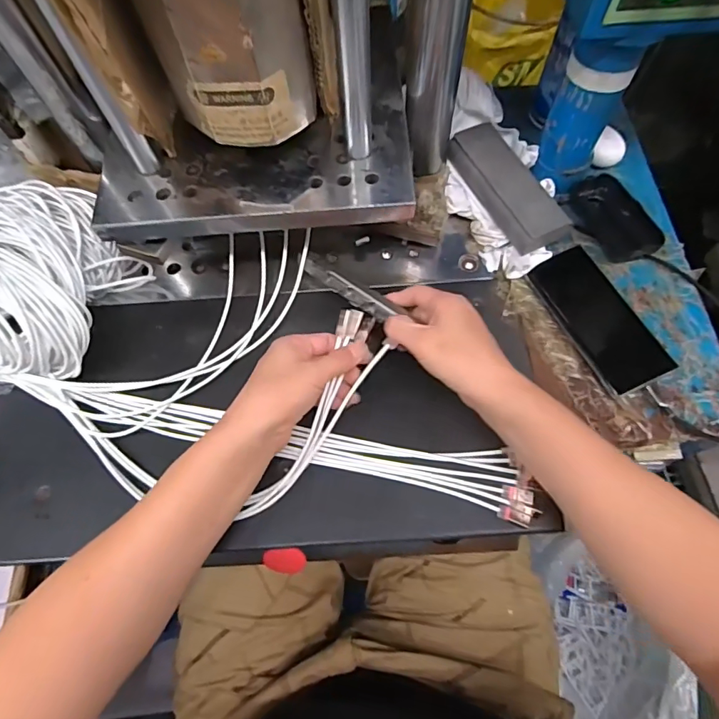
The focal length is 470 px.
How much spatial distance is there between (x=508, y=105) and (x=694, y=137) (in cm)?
128.1

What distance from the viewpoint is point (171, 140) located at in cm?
43.1

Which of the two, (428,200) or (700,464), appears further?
(700,464)

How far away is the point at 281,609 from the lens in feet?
1.75

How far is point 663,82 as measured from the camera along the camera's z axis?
1283 mm

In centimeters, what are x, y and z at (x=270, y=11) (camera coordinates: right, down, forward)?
(-5.8, -22.9, 31.2)

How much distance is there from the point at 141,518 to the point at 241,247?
0.940ft

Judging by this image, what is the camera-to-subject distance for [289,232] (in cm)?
49.8

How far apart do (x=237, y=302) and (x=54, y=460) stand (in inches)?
8.98

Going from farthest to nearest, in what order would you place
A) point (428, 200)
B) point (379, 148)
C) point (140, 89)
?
point (428, 200) → point (379, 148) → point (140, 89)

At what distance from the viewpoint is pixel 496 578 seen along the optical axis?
53.5 centimetres

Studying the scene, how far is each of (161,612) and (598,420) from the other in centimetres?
39.9

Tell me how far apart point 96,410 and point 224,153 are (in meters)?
0.27

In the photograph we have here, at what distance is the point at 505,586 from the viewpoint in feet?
1.75

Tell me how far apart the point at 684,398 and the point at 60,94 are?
64.0 centimetres

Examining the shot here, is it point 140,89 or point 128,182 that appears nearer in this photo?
point 140,89

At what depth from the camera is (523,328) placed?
0.49 meters

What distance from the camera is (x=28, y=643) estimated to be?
0.30m

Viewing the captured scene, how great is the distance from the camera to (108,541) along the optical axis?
332 mm

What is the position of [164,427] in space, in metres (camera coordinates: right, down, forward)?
(-0.187, 0.065, 0.456)

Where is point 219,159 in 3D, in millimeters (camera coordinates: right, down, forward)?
(-127, -182, 431)

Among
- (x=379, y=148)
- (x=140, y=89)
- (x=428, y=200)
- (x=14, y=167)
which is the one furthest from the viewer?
(x=14, y=167)

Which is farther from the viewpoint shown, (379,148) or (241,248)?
(241,248)
